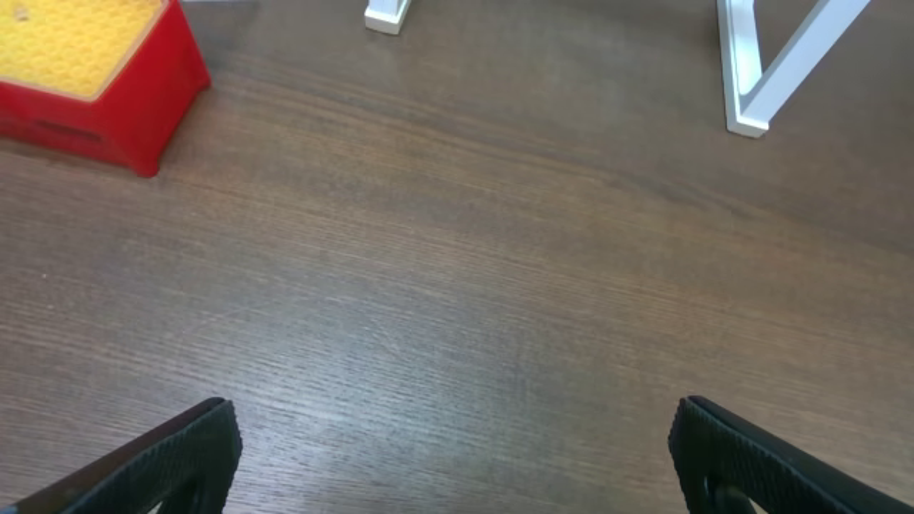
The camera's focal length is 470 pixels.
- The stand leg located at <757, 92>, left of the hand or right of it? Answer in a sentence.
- Horizontally, the stand leg located at <757, 92> is offset from the gripper to the right.
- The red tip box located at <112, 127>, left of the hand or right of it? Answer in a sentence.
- Horizontally, the red tip box located at <112, 127> is offset from the gripper to the left.
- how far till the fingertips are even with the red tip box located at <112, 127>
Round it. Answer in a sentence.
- The gripper's remaining advance to be level with the red tip box located at <112, 127> is 0.16 metres.
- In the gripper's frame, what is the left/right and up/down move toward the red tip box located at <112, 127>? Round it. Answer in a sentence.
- To center the red tip box located at <112, 127> on the tool axis, the gripper moves 0.17 metres left and 0.02 metres up.
